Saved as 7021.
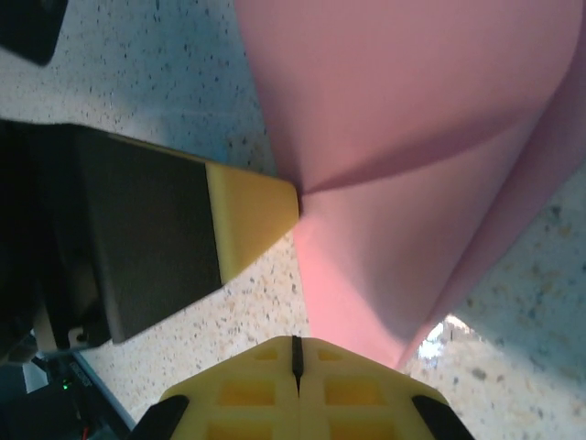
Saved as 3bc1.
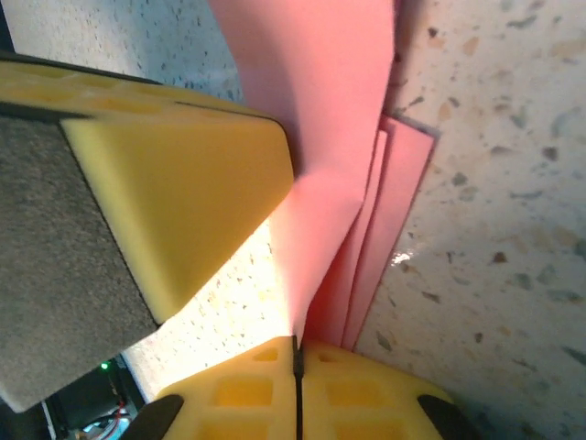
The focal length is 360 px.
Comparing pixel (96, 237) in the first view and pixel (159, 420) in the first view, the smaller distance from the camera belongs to pixel (159, 420) in the first view.
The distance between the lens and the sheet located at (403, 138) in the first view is 10.2 cm.
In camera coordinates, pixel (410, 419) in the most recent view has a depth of 5.6 cm.
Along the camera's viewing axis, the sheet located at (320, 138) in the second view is 6.8 cm out.
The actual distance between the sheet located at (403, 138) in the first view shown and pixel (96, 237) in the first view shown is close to 8.7 cm.
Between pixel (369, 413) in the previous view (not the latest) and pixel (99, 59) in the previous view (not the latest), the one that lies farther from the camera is pixel (99, 59) in the previous view (not the latest).
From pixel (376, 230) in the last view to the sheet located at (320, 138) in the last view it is 2.0 cm.
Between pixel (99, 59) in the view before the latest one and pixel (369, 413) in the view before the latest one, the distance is 24.2 cm.
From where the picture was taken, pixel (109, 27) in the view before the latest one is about 20.0 cm away.
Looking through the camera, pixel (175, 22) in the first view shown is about 16.0 cm away.
